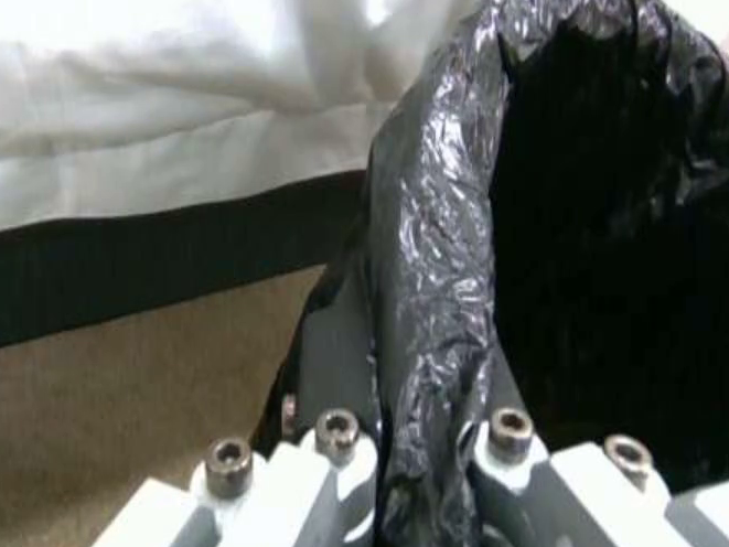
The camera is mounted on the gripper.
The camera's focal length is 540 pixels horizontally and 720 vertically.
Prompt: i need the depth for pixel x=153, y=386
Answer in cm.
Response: 50.3 cm

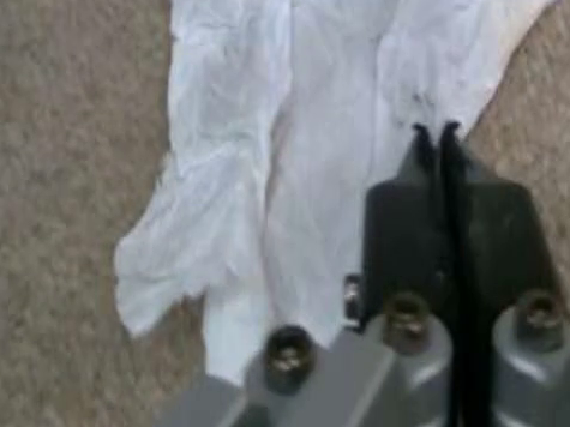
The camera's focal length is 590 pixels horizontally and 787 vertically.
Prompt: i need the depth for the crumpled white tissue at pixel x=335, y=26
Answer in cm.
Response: 14.2 cm

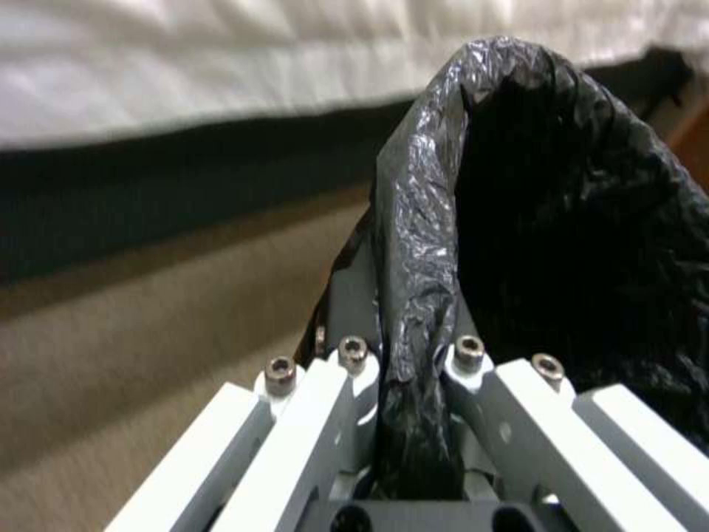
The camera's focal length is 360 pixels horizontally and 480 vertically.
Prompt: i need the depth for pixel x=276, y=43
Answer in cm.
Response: 20.2 cm

